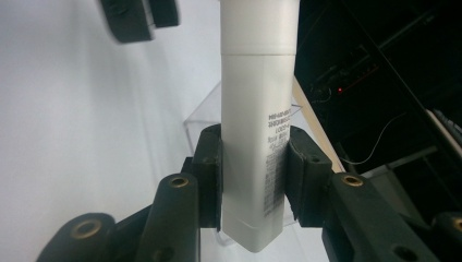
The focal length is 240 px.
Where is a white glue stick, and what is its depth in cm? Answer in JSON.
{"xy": [258, 21], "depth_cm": 7.2}
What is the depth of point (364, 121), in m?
1.70
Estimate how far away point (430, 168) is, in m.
1.55
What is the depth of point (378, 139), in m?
1.76
